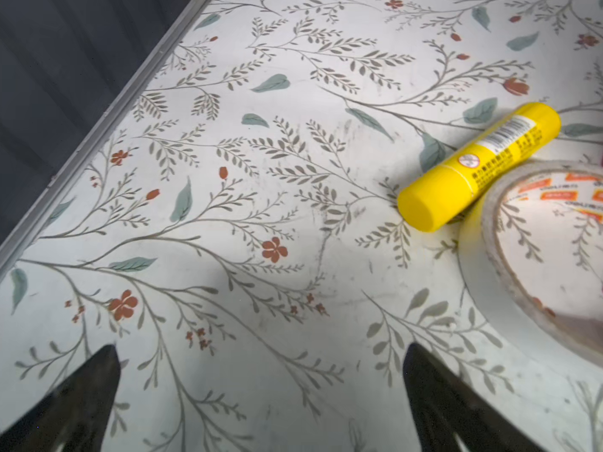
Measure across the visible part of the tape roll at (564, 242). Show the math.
Physical size ≈ 9.2 cm
Opposite edges: (563, 161), (563, 373)
Size in the image = 373 - 161 = 212 px
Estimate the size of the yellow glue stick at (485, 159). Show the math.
Physical size ≈ 10.0 cm
Opposite edges: (405, 220), (553, 109)
Size in the image = sqrt((553 - 405)^2 + (220 - 109)^2) = 185 px
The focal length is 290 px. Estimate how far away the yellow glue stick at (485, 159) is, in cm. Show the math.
Depth = focal length * physical size / size in the image = 290 * 10.0 / 185 = 15.7 cm
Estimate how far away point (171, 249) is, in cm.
17.7
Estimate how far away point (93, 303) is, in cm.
16.7
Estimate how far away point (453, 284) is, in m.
0.146
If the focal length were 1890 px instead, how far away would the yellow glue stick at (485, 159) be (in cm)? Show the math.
Depth = focal length * physical size / size in the image = 1890 * 10.0 / 185 = 102.2 cm
